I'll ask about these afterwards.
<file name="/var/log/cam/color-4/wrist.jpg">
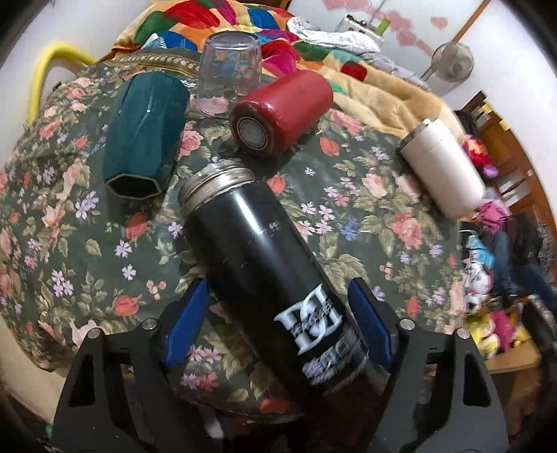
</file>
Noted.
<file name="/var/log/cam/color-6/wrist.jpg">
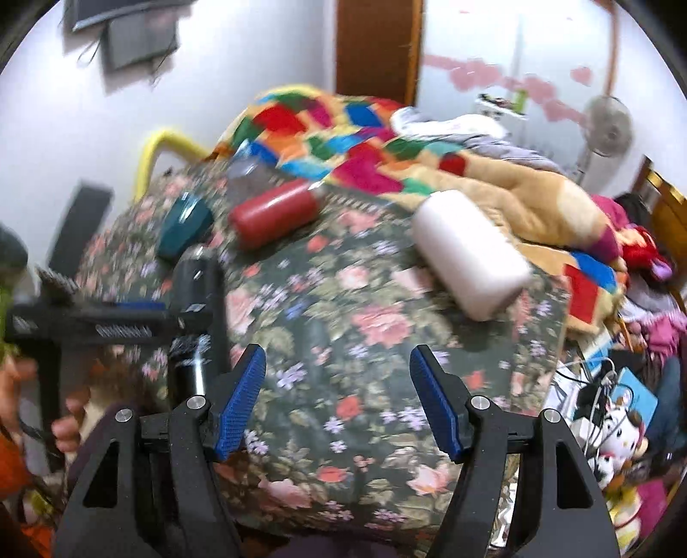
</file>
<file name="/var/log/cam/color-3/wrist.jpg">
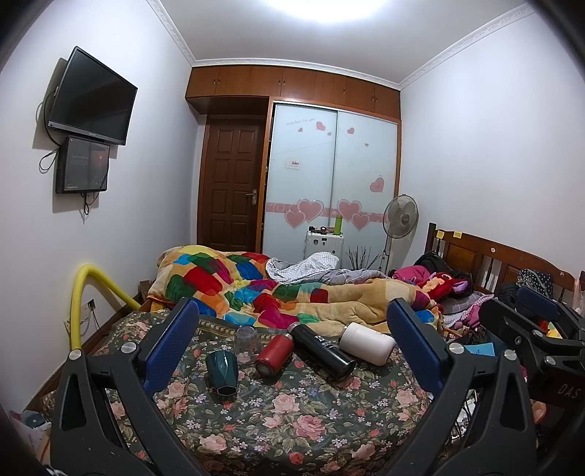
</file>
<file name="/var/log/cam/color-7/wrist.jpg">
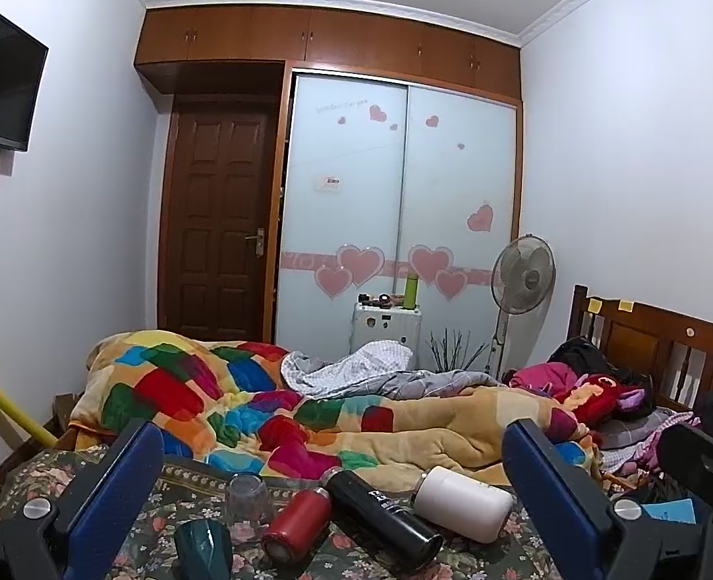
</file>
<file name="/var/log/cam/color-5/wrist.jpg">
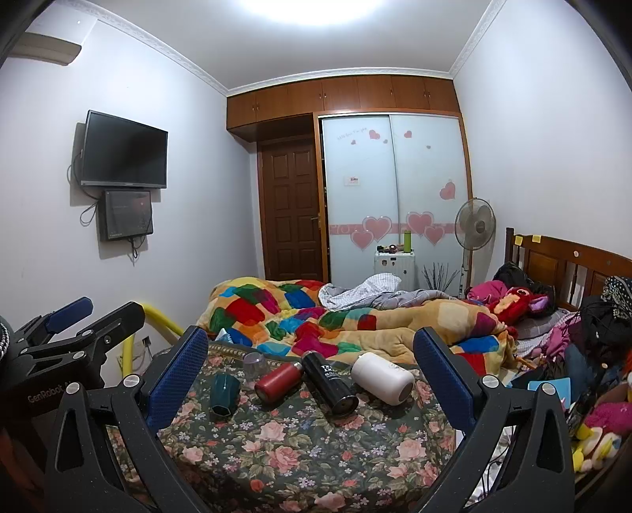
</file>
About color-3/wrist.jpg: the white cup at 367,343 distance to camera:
486 mm.
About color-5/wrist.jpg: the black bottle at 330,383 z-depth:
467 mm.
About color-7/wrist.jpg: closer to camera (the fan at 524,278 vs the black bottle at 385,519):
The black bottle.
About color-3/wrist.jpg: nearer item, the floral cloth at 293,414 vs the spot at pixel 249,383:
The floral cloth at 293,414.
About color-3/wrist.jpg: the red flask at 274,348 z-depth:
474 mm.
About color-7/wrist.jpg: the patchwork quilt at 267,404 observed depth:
1047 mm.
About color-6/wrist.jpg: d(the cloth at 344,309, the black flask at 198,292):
145 mm.
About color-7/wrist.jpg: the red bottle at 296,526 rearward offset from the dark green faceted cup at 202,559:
83 mm.
